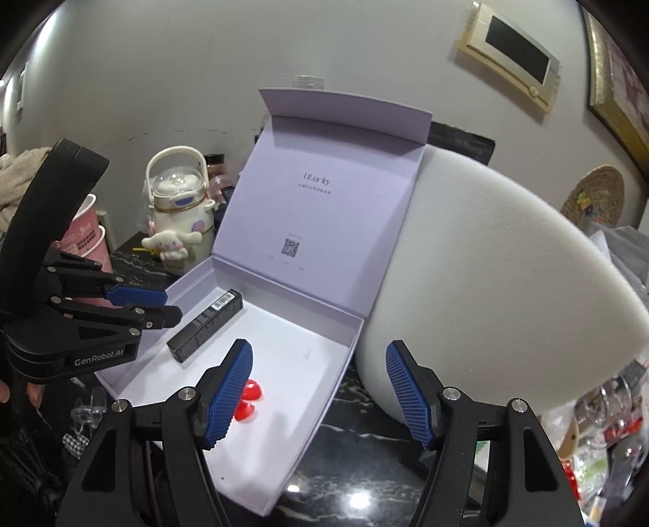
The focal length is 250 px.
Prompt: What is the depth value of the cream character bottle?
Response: about 293 millimeters

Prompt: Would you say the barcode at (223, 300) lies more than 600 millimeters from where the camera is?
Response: nope

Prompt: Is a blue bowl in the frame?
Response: nope

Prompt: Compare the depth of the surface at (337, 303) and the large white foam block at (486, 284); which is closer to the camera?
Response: the large white foam block at (486, 284)

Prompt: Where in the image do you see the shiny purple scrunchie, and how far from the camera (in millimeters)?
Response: not in the image

